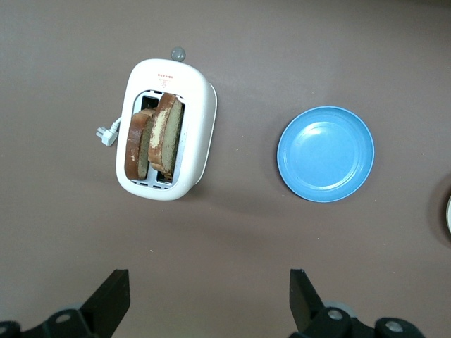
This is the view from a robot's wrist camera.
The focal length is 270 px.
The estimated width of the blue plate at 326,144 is 7.8 inches.
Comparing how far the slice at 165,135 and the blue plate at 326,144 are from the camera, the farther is the blue plate.
